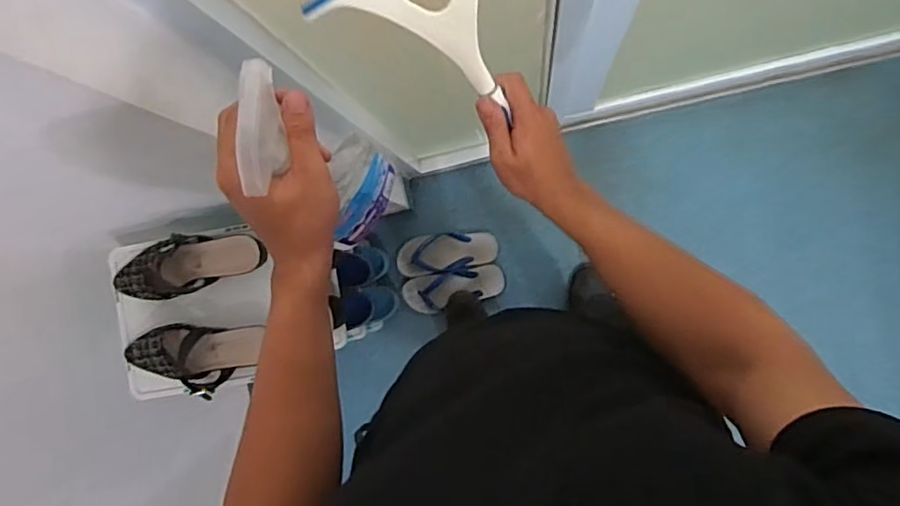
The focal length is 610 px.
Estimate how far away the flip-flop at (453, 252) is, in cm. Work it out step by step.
Edge pixels: (396, 260), (497, 243)
Actual span across the view ~ 25.5 cm
Apparent span = sqrt((497 - 396)**2 + (260 - 243)**2) = 102 px
Distance = focal length * actual span / apparent span = 610 * 25.5 / 102 = 152.5 cm
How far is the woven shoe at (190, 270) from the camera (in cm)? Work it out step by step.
Edge pixels: (114, 287), (258, 238)
Actual span across the view ~ 22.9 cm
Apparent span = sqrt((258 - 114)**2 + (287 - 238)**2) = 152 px
Distance = focal length * actual span / apparent span = 610 * 22.9 / 152 = 91.9 cm
